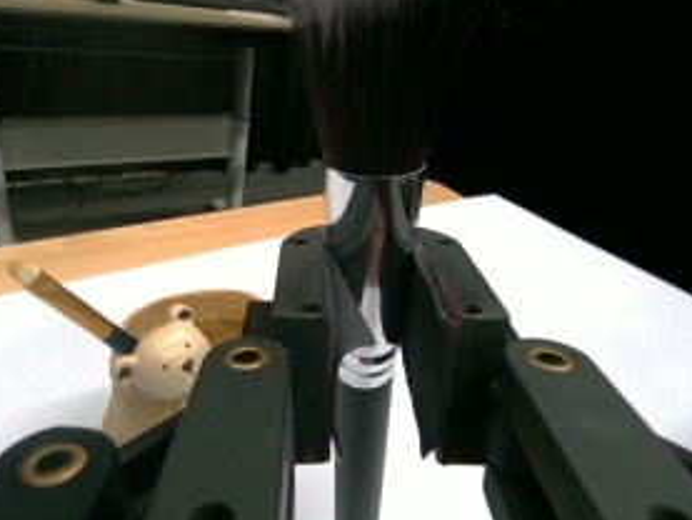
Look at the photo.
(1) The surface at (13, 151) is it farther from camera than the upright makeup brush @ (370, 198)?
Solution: Yes.
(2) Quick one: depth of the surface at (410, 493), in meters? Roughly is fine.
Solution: About 0.27 meters from the camera.
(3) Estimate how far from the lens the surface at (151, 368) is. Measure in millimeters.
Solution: Looks like 181 millimeters.
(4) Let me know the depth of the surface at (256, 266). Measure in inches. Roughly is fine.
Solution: It's about 17 inches away.
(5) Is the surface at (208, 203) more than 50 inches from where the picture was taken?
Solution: Yes.
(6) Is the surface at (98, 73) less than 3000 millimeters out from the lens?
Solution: Yes.
